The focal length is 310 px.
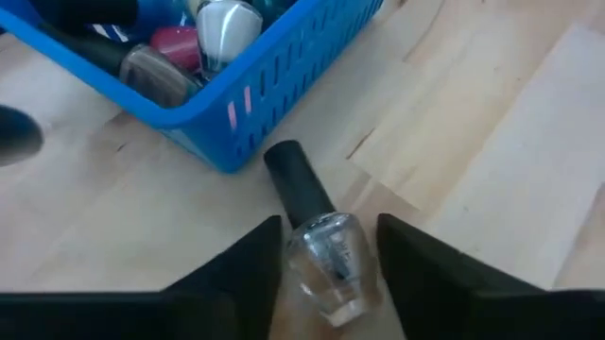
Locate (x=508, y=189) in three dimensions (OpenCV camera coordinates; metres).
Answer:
(0.069, 0.005, 0.103)

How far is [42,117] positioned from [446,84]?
159 millimetres

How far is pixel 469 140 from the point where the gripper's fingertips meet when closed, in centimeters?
5.9

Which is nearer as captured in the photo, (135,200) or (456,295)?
(456,295)

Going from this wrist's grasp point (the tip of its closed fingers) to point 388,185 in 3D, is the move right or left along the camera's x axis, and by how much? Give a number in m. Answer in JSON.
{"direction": "right", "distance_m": 0.018}

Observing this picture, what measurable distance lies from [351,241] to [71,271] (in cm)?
8.4

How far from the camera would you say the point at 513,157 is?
0.11m

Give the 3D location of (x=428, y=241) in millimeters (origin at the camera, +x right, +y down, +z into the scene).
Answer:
(33, 18, 82)

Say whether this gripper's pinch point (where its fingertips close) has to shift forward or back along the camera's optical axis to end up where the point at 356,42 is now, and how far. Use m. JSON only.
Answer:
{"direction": "forward", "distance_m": 0.021}

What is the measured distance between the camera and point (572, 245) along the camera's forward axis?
9.5 centimetres

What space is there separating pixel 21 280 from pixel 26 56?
3.82 inches

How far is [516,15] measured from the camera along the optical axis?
136mm

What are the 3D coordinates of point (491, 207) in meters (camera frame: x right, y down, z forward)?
(0.062, 0.011, 0.100)

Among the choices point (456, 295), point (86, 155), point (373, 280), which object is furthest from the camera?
point (86, 155)

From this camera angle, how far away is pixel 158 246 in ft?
0.30

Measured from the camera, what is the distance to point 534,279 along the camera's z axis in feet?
0.30

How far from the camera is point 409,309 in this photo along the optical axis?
0.267ft

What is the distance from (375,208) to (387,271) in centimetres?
2.0

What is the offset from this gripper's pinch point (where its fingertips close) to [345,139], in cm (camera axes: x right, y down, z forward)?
(0.5, -3.1, 0.1)

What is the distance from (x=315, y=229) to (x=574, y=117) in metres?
0.11

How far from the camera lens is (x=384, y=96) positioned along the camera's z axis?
11.9 cm

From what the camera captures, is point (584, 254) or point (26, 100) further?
point (26, 100)

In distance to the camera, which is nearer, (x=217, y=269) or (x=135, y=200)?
(x=217, y=269)

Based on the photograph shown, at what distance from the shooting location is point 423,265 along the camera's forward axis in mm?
74

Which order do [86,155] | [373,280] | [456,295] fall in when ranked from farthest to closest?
[86,155]
[373,280]
[456,295]

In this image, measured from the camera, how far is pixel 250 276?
0.07 meters

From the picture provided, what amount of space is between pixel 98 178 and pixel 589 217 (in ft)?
0.53
